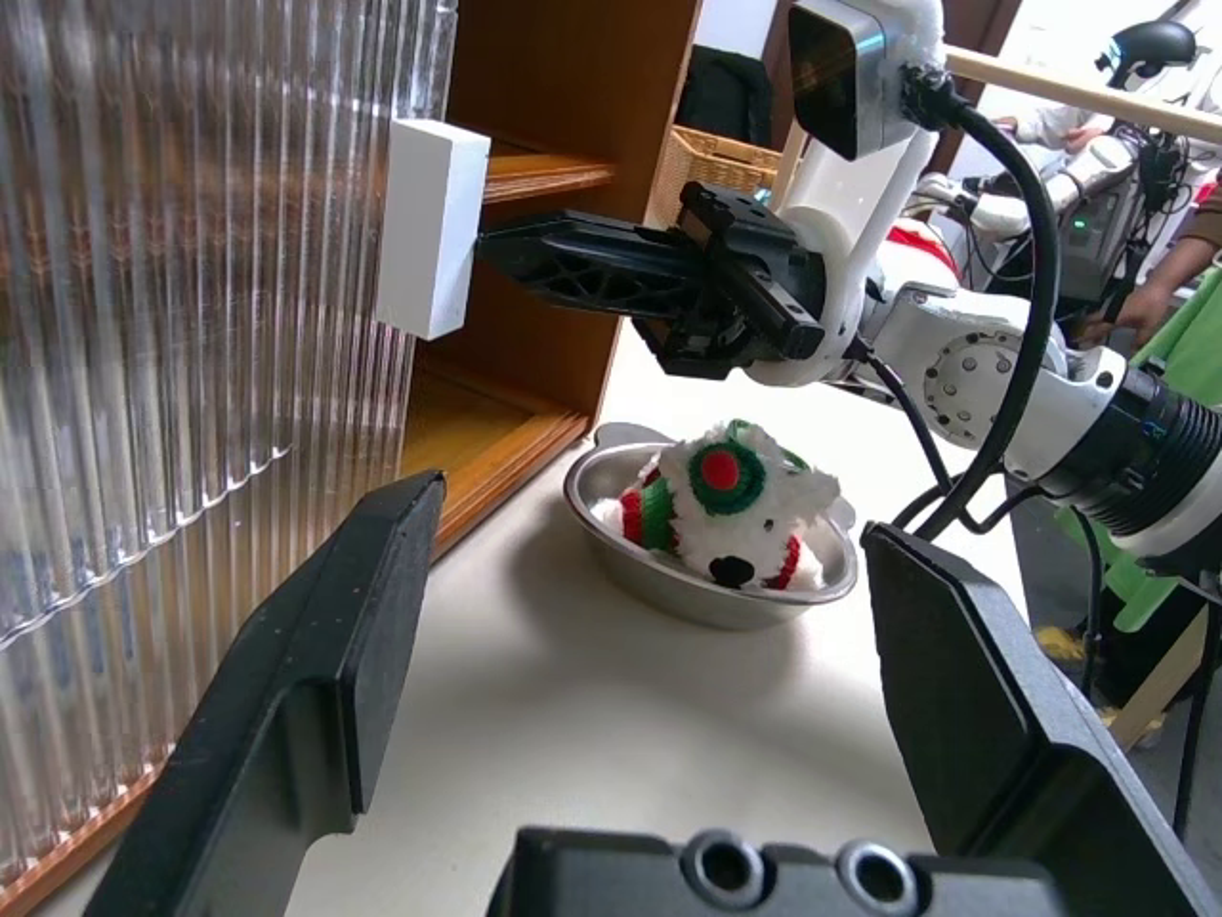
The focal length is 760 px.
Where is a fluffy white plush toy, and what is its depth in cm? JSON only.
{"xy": [722, 501], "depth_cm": 32.4}
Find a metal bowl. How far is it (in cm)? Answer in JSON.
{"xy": [600, 476], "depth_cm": 39.4}
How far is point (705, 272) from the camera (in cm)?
24.4
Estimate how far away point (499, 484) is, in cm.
38.3
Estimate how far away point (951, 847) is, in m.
0.080
